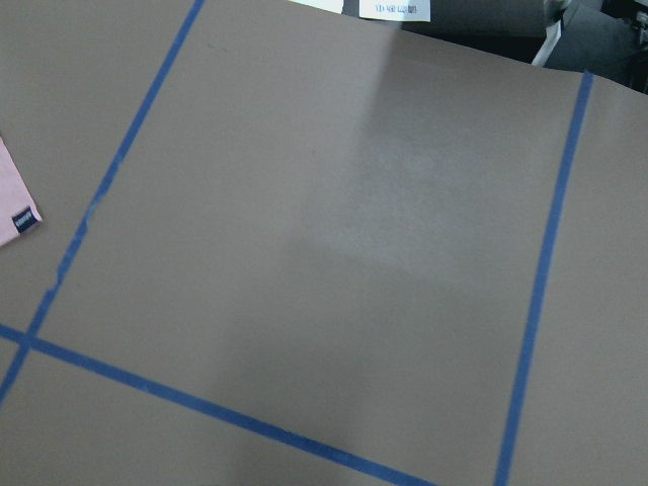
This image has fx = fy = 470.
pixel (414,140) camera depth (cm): 45
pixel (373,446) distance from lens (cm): 37
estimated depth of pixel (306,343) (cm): 40
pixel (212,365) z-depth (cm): 39
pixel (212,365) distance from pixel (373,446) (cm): 15
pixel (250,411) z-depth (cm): 38
